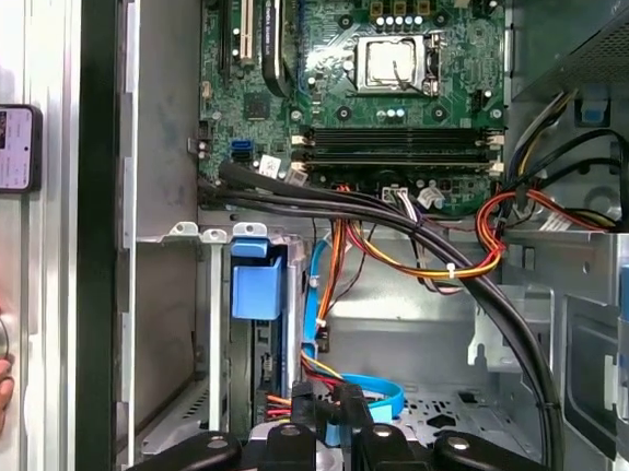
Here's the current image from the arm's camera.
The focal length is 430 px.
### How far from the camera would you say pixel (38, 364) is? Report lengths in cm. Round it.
39 cm, roughly.

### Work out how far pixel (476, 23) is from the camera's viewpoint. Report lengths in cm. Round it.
I'd estimate 34 cm.

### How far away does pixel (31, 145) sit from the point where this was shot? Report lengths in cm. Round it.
It's roughly 37 cm from the lens.

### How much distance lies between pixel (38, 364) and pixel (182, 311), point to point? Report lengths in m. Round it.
I'd say 0.17 m.

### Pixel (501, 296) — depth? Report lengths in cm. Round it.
Roughly 25 cm from the viewpoint.

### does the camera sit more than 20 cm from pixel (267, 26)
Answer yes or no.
yes

